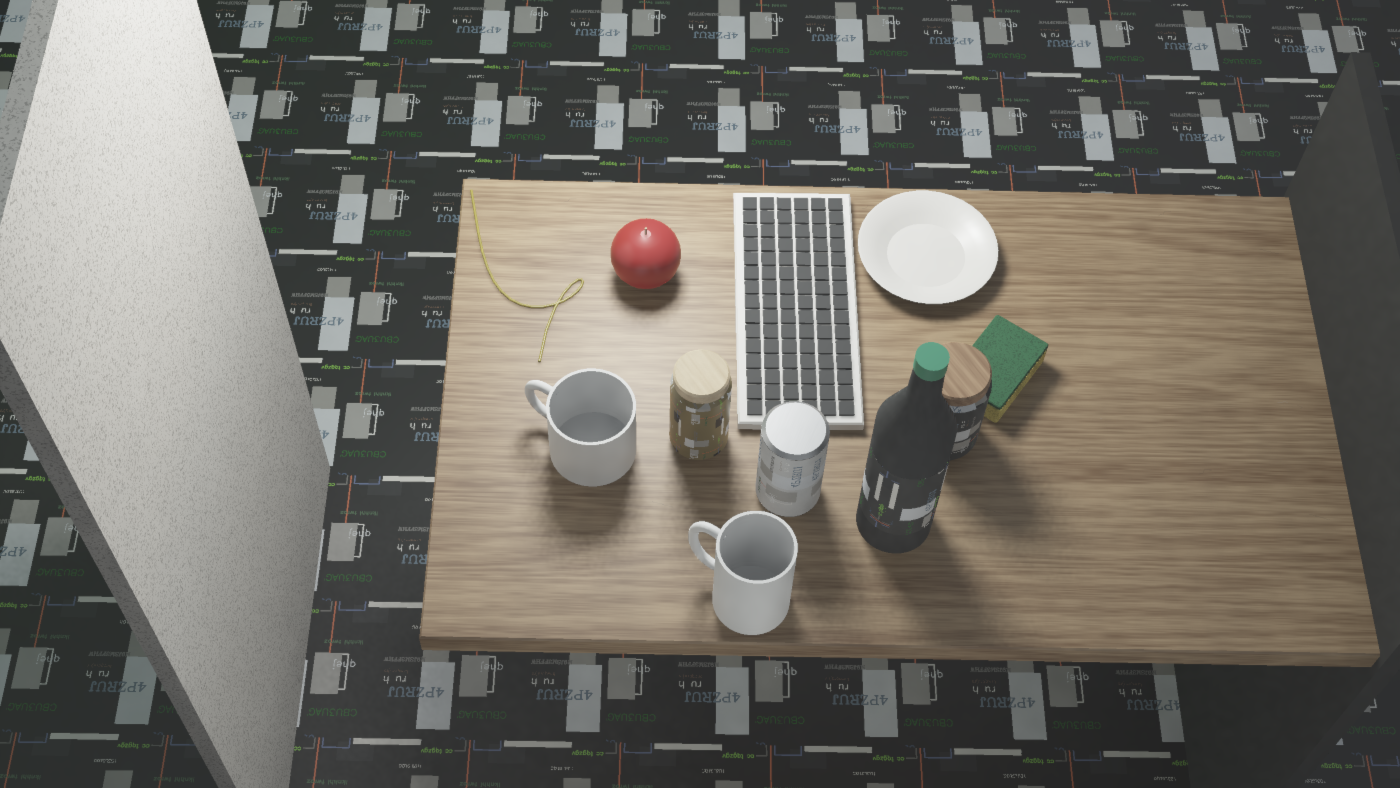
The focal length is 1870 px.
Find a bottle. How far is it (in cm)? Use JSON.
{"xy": [908, 458], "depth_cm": 170.7}
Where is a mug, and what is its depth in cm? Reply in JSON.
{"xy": [750, 558], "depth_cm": 183.5}
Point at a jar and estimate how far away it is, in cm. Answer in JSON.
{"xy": [700, 404], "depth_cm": 182.4}
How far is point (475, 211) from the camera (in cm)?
207.3
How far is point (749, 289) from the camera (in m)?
2.009
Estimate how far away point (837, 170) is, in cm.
299.5
